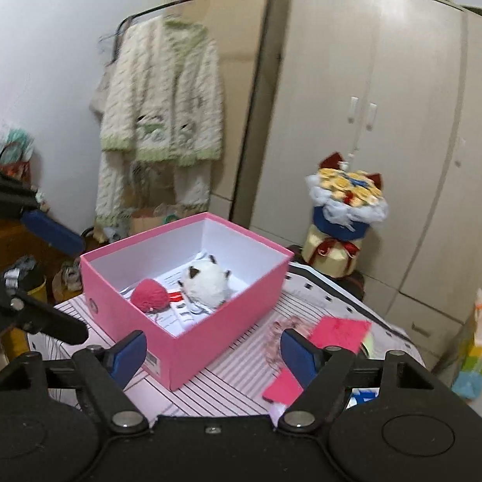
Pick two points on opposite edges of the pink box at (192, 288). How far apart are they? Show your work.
Physical size ≈ 23.2 cm
Opposite edges: (143, 232), (237, 338)
Apparent size = √((237 − 143)² + (338 − 232)²) = 142 px
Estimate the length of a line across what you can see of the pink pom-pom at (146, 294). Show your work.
Physical size ≈ 6.0 cm
Opposite edges: (136, 286), (164, 309)
Apparent size = √((164 − 136)² + (309 − 286)²) = 36 px
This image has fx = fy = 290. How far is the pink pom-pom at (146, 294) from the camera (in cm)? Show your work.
Depth = focal length × physical size ÷ apparent size = 290 × 6.0 ÷ 36 = 48.3 cm
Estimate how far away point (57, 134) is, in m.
1.30
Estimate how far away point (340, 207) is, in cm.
75.9
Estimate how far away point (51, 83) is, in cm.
110.0
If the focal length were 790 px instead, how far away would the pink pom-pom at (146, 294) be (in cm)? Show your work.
Depth = focal length × physical size ÷ apparent size = 790 × 6.0 ÷ 36 = 131.7 cm
